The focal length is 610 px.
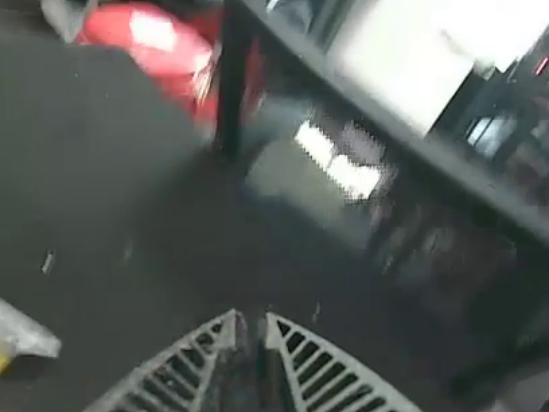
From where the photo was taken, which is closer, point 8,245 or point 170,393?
point 170,393

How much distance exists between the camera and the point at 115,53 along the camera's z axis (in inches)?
29.43

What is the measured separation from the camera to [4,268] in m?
0.463

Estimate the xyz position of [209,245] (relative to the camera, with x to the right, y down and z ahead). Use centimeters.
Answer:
(-6.0, 3.7, 56.7)

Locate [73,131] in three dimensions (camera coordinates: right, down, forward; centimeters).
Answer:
(-19.8, -7.3, 61.1)

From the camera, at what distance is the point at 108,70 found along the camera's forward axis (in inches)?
28.16

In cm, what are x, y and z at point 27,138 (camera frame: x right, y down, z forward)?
(-22.9, -6.3, 57.8)

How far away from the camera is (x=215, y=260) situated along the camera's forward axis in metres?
0.555

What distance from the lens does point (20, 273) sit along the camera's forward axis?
46.6 cm

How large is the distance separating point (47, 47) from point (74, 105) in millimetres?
104

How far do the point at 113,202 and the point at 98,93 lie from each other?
0.172 m

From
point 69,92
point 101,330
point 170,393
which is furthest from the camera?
point 69,92

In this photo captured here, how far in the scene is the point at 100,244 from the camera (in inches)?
20.31

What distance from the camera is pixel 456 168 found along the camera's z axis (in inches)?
20.43

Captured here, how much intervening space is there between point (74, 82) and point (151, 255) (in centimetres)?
25.0

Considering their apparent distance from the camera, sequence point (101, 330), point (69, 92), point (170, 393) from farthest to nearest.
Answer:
point (69, 92) → point (101, 330) → point (170, 393)

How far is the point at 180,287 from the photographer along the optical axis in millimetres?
516

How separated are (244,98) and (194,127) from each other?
0.072m

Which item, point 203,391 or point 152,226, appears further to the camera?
point 152,226

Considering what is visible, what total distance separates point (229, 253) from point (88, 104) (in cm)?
23.2

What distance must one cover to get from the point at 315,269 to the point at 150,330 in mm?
190

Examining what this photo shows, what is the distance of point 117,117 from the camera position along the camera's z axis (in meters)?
0.657

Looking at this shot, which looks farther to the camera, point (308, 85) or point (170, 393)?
point (308, 85)
